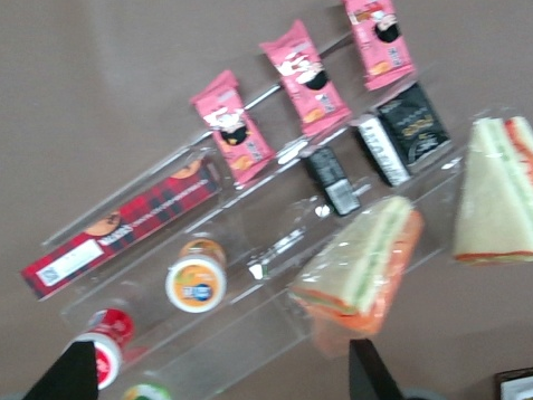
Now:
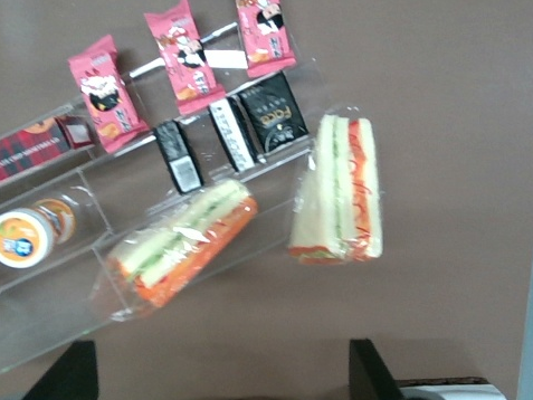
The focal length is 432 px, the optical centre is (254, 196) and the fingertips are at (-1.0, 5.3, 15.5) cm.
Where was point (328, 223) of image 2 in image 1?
[527, 227]
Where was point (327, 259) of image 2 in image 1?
[514, 262]
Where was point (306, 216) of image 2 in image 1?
[486, 222]
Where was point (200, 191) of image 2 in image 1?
[363, 212]
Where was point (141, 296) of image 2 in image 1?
[342, 324]
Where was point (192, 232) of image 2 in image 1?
[382, 256]
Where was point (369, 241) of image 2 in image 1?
out of view
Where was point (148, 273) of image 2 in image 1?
[362, 302]
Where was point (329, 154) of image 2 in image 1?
[498, 158]
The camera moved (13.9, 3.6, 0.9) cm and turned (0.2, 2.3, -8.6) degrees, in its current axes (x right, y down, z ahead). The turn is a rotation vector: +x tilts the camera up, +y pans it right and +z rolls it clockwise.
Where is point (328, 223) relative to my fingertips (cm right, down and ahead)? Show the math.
In image 1: (527, 227)
Lens distortion: small
Without the rotation = (527, 227) rotated by (-0.2, -2.3, 8.6) degrees = (496, 266)
Disparity in x = 496 - 328 = 168 px
Pixels from centre = 496 - 254 = 242 px
Depth = (focal length * move right - pixels from centre * move ahead) / disparity = (432 * 13.9 - 242 * 0.9) / 168 = (6004.8 - 217.8) / 168 = 5787 / 168 = 34.4 cm
Right of the camera = (x - centre x) * depth / focal length = (328 - 254) * 34.4 / 432 = 5.9 cm
Down from the camera = (y - centre y) * depth / focal length = (223 - 196) * 34.4 / 432 = 2.1 cm
Offset = (right, down, depth) - fingertips = (5.9, 2.1, 34.4) - (-1.0, 5.3, 15.5) = (6.9, -3.2, 18.9) cm
Would closing now pinch that exact spot? no
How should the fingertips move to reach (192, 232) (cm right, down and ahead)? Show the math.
In image 1: (382, 256)
Lens distortion: small
Without the rotation = (382, 256) rotated by (-0.2, -2.3, 8.6) degrees = (353, 274)
Disparity in x = 353 - 192 = 161 px
Pixels from centre = 353 - 254 = 99 px
Depth = (focal length * move right - pixels from centre * move ahead) / disparity = (432 * 13.9 - 99 * 0.9) / 161 = (6004.8 - 89.1) / 161 = 5915.7 / 161 = 36.7 cm
Right of the camera = (x - centre x) * depth / focal length = (192 - 254) * 36.7 / 432 = -5.3 cm
Down from the camera = (y - centre y) * depth / focal length = (232 - 196) * 36.7 / 432 = 3.1 cm
Offset = (right, down, depth) - fingertips = (-5.3, 3.1, 36.7) - (-1.0, 5.3, 15.5) = (-4.3, -2.2, 21.2) cm
Would closing now pinch that exact spot? no
